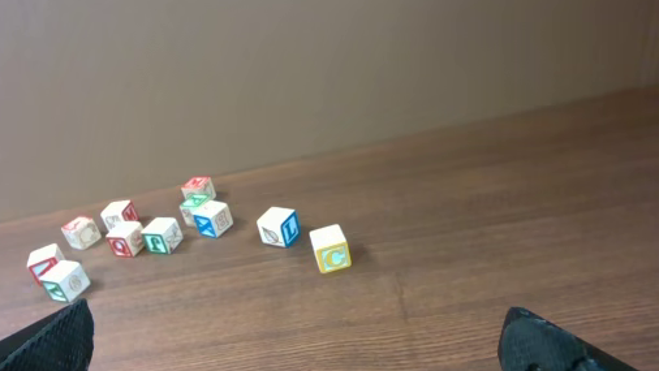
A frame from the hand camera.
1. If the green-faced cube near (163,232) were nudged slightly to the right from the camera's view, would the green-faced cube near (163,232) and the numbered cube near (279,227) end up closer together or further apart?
Closer together.
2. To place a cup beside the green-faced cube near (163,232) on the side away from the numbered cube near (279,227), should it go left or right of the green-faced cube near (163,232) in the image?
Left.
